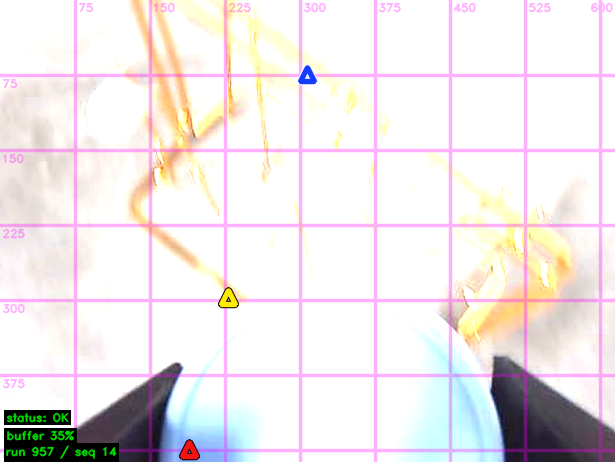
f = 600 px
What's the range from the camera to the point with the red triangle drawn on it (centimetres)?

10.6

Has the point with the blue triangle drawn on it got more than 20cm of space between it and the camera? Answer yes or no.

Yes.

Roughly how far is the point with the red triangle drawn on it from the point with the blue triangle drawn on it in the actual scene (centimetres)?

37.3

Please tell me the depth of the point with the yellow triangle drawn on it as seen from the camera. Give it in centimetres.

39.4

